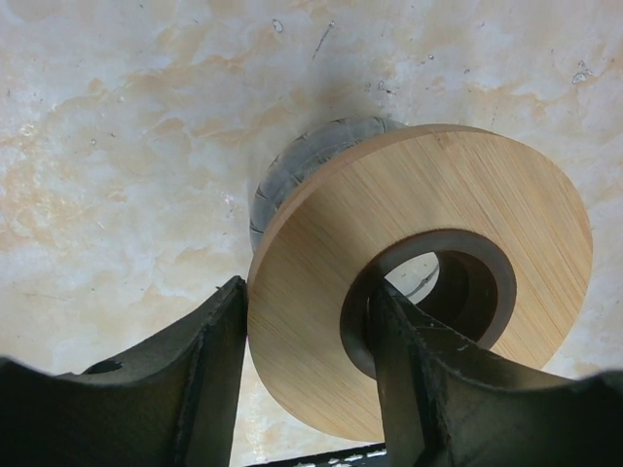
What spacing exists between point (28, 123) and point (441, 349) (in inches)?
7.97

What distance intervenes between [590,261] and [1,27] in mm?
246

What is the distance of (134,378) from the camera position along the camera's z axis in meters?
0.062

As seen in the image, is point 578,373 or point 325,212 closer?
point 325,212

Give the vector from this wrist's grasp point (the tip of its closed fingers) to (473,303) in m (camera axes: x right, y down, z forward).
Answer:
(0.059, 0.005, 0.001)

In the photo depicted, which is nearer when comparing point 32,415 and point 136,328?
point 32,415

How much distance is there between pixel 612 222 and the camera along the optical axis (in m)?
0.277

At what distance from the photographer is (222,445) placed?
10.3 centimetres

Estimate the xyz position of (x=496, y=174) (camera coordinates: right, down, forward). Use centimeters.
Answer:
(5.4, -1.7, 12.2)

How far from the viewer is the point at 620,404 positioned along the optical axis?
35mm

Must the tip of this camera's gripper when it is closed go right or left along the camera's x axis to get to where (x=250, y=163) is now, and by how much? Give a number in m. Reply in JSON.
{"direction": "left", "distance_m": 0.030}

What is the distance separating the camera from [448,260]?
0.153 meters

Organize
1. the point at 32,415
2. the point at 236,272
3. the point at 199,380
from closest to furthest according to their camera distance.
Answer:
the point at 32,415
the point at 199,380
the point at 236,272

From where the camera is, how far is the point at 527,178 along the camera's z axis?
124mm

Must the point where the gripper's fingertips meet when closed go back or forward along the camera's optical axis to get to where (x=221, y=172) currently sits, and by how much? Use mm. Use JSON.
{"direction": "forward", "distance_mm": 67}

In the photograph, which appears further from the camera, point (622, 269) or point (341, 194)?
point (622, 269)

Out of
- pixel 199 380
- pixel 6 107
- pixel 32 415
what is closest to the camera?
pixel 32 415

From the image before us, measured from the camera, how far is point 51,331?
0.235 m

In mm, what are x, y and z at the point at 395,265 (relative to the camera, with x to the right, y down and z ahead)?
(26, 10, 129)

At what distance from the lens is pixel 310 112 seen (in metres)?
0.211

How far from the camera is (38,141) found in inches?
7.63

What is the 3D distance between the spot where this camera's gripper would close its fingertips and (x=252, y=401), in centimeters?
16.9

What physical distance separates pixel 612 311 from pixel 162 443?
1.160 feet

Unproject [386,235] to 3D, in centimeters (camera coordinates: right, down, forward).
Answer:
(2.2, 0.1, 12.4)

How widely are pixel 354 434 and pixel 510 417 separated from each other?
12.0 cm

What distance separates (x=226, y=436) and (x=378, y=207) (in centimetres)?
7.4

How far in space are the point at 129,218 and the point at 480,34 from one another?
0.663ft
